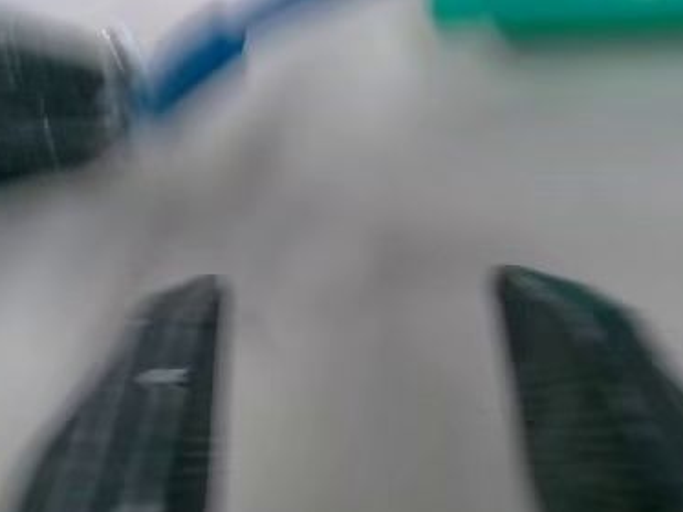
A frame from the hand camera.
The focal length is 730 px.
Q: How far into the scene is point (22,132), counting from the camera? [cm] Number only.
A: 14.8
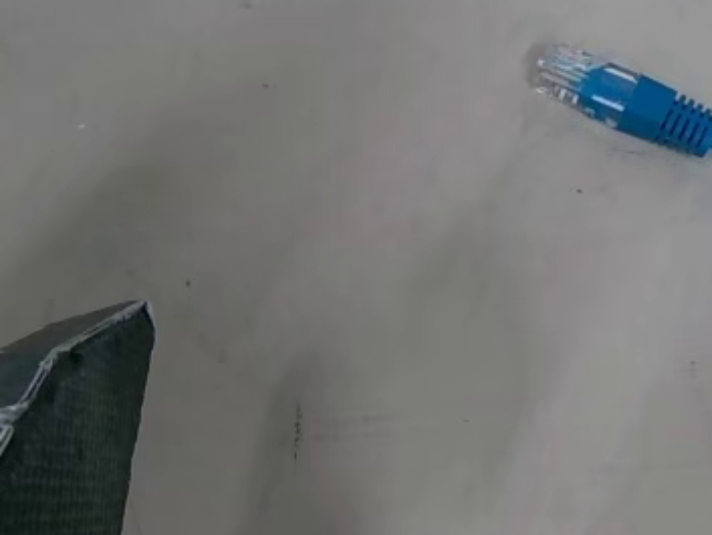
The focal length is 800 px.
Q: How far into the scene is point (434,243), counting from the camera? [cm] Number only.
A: 15.2
